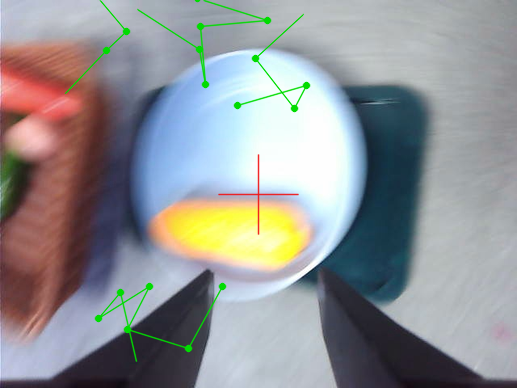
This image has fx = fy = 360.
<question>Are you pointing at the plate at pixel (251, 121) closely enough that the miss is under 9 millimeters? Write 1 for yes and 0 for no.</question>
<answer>0</answer>
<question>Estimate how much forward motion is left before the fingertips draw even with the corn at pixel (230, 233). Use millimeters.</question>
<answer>137</answer>
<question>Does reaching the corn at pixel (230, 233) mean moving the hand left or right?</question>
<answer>left</answer>
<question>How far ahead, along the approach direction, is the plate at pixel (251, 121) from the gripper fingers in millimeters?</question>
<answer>212</answer>
